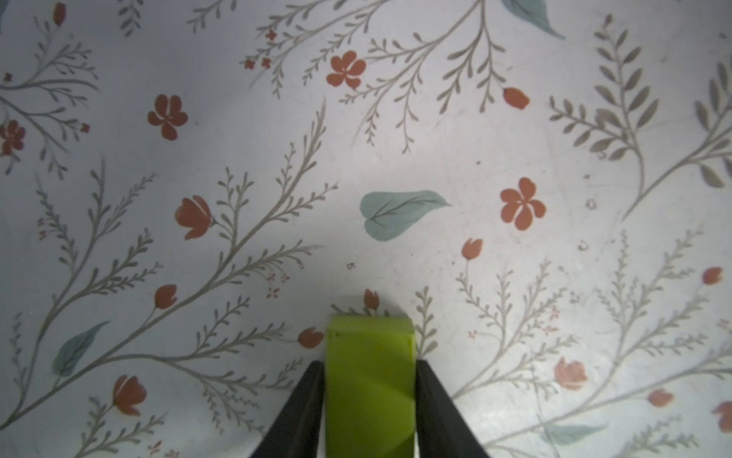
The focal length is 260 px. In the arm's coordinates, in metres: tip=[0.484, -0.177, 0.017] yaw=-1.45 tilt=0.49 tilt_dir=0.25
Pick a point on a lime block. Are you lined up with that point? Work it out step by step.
Lime block: pixel (370, 396)
Spot straight below the gripper: (365, 373)
Error right in the image ≈ 0.002 m
Error up in the image ≈ -0.001 m
Image right, in the arm's axes = (cos(yaw), sin(yaw)) = (cos(-1.45), sin(-1.45)) = (0.121, -0.993)
Image up, in the arm's axes = (-sin(yaw), cos(yaw)) = (0.993, 0.121)
Move = error right · image right + error up · image up = 0.002 · (0.121, -0.993) + (-0.001) · (0.993, 0.121) = (-0.001, -0.002) m
Goal = tip + move = (0.484, -0.177) + (-0.001, -0.002) = (0.483, -0.179) m
Length of the move = √((-0.001)² + (-0.002)²) = 0.002 m
Lined up (within 0.02 m)? 0.002 < 0.02, so yes
